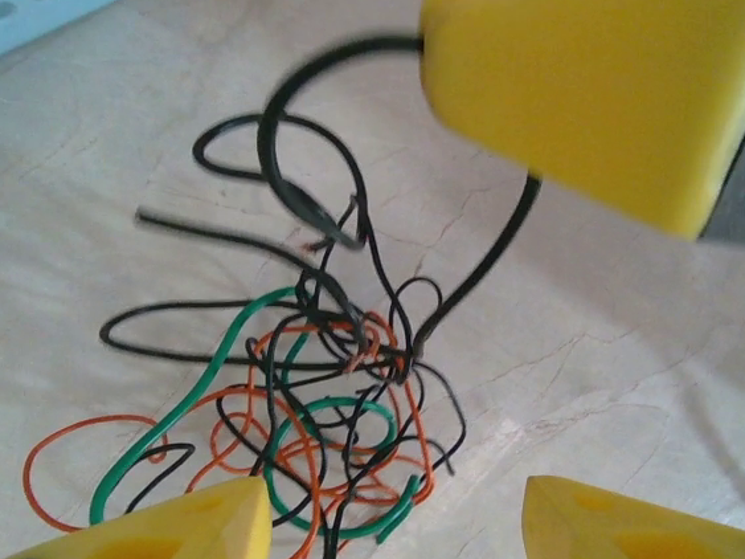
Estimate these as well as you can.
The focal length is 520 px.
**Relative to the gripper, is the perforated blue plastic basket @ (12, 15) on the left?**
yes

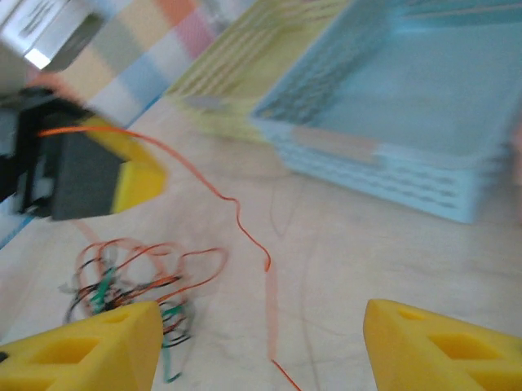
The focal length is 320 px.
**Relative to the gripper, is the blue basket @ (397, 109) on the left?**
no

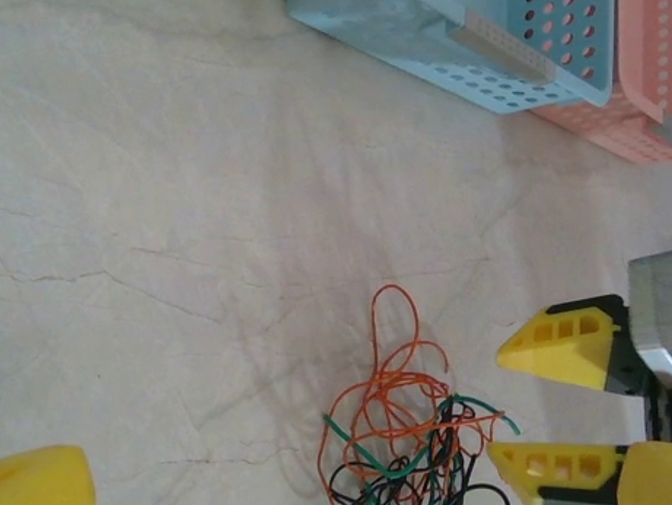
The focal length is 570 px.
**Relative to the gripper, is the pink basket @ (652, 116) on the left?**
no

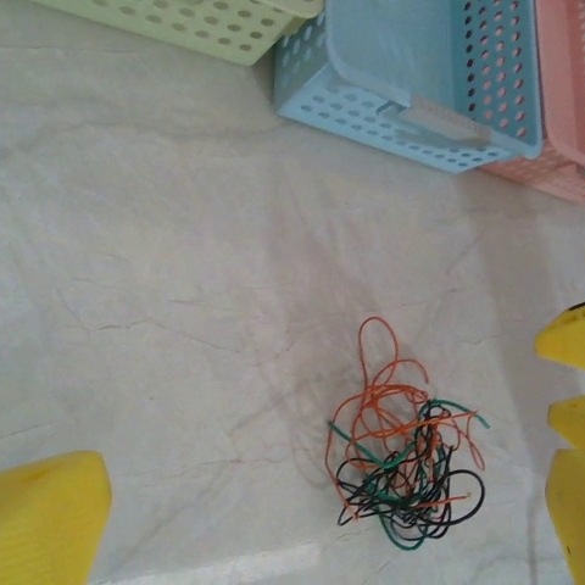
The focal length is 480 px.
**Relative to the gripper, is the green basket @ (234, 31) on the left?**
yes

